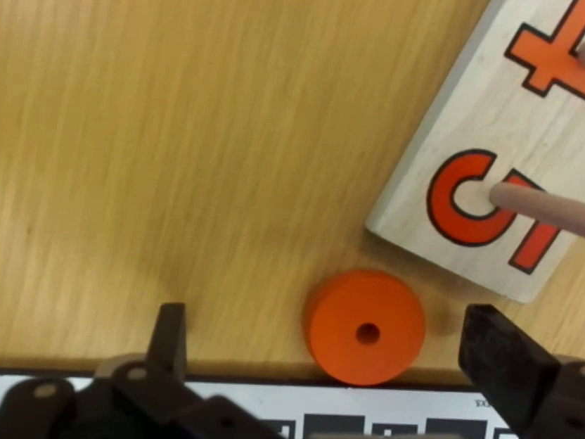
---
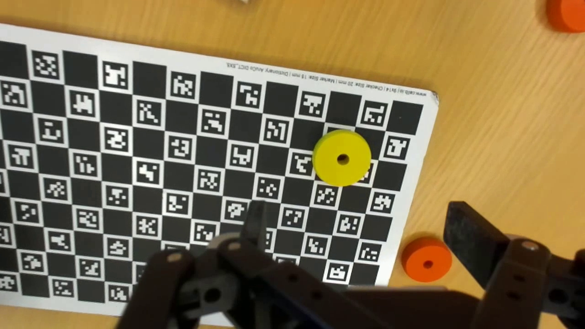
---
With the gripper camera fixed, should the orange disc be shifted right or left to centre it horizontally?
left
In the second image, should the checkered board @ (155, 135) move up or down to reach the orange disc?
down
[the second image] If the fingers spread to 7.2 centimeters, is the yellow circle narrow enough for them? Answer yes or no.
yes
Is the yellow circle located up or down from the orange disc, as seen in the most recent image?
up
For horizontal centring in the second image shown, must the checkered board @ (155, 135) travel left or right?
right
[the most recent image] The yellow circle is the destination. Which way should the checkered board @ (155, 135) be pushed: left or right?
right
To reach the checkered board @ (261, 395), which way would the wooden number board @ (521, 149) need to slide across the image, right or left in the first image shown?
left
